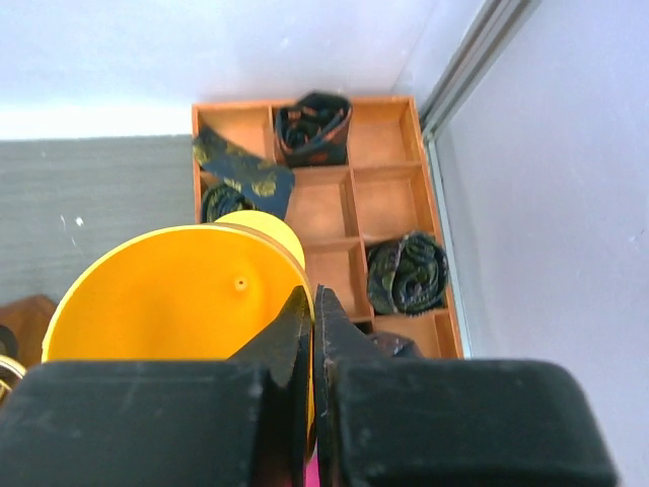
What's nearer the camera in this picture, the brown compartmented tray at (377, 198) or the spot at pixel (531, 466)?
From the camera's viewpoint, the closer of the brown compartmented tray at (377, 198) and the spot at pixel (531, 466) is the spot at pixel (531, 466).

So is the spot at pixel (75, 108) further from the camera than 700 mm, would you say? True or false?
False

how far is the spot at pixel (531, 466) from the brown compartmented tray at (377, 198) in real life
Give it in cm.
In the real scene, the brown compartmented tray at (377, 198) and the spot at pixel (531, 466) are separated by 46.7 cm, point to point.

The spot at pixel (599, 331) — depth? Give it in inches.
Along the camera's viewing axis, the spot at pixel (599, 331) is 11.7 in out.

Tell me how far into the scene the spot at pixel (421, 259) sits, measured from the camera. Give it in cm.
From where the picture was taken, the spot at pixel (421, 259) is about 41.0 cm away.

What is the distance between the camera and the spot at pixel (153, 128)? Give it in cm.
The spot at pixel (153, 128) lies at roughly 49.0 cm from the camera.

